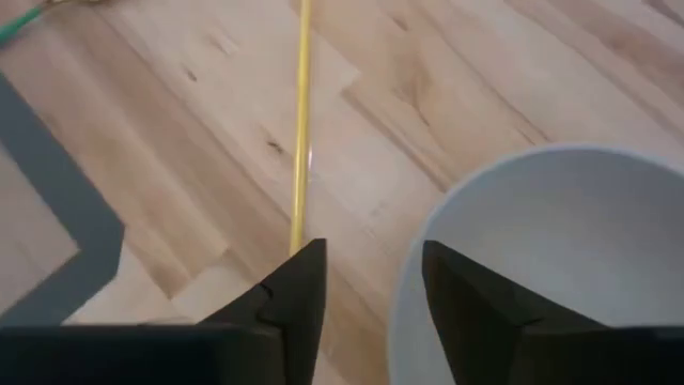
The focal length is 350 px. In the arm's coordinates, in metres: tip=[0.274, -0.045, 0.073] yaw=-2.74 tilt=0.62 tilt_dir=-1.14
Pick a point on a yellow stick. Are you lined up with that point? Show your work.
Yellow stick: pixel (300, 182)
Going straight down, the gripper lands at: (363, 269)
Gap right in the image ≈ -0.039 m
Gap up in the image ≈ 0.052 m
Image right, in the arm's axes = (cos(yaw), sin(yaw)) = (cos(-2.74), sin(-2.74)) = (-0.920, -0.391)
Image up, in the arm's axes = (-sin(yaw), cos(yaw)) = (0.391, -0.920)
Move = gap right × image right + gap up × image up = -0.039 × (-0.920, -0.391) + 0.052 × (0.391, -0.920) = (0.056, -0.033) m
New position = tip + move = (0.274, -0.045) + (0.056, -0.033) = (0.330, -0.078) m
Distance to move = √(0.056² + (-0.033)²) = 0.065 m
Lined up (within 0.02 m)? 0.065 ≥ 0.02, so no
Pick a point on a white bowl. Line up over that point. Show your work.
White bowl: pixel (566, 217)
Going straight down, the gripper lands at: (363, 269)
Gap right in the image ≈ 0.124 m
Gap up in the image ≈ 0.031 m
Image right, in the arm's axes = (cos(yaw), sin(yaw)) = (cos(-2.74), sin(-2.74)) = (-0.920, -0.391)
Image up, in the arm's axes = (-sin(yaw), cos(yaw)) = (0.391, -0.920)
Move = gap right × image right + gap up × image up = 0.124 × (-0.920, -0.391) + 0.031 × (0.391, -0.920) = (-0.102, -0.077) m
New position = tip + move = (0.274, -0.045) + (-0.102, -0.077) = (0.172, -0.122) m
Distance to move = √((-0.102)² + (-0.077)²) = 0.128 m
Lined up before the move (within 0.02 m)? 0.128 ≥ 0.02, so no
